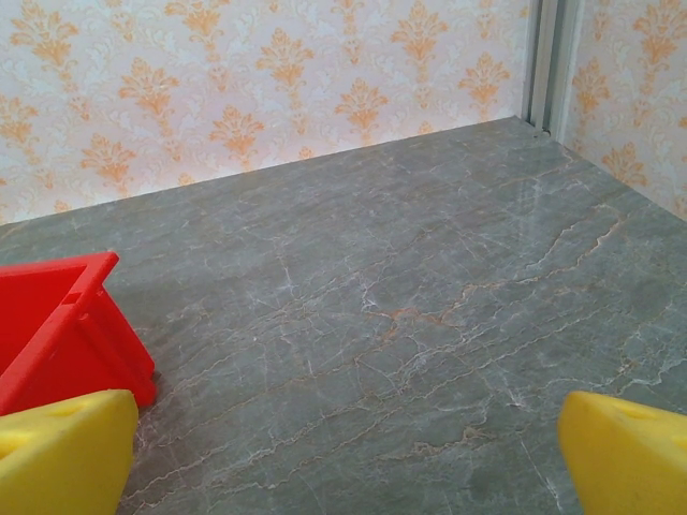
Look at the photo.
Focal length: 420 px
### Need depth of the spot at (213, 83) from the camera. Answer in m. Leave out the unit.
0.431

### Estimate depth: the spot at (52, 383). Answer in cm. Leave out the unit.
16.6

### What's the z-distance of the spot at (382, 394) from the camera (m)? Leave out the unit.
0.210

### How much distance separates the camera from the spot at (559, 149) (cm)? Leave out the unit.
39.2

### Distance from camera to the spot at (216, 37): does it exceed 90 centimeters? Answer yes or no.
No.

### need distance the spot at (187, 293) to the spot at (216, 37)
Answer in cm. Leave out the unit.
26.6

